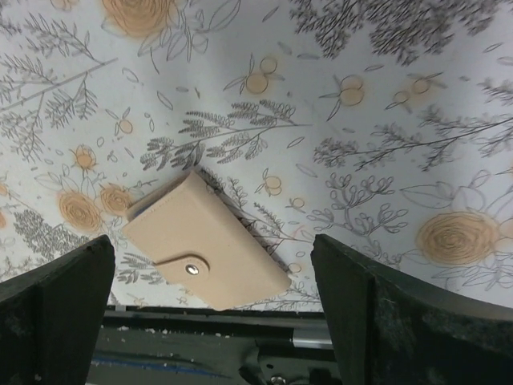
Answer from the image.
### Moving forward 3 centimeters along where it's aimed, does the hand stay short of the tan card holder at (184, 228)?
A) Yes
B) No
A

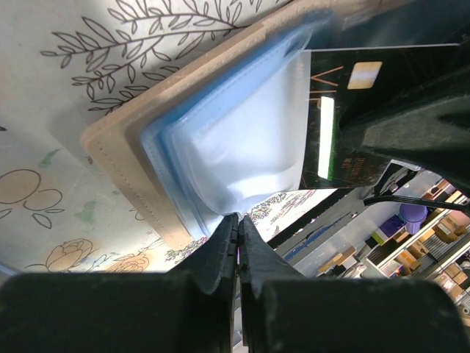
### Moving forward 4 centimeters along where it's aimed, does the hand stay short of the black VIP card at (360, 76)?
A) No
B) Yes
A

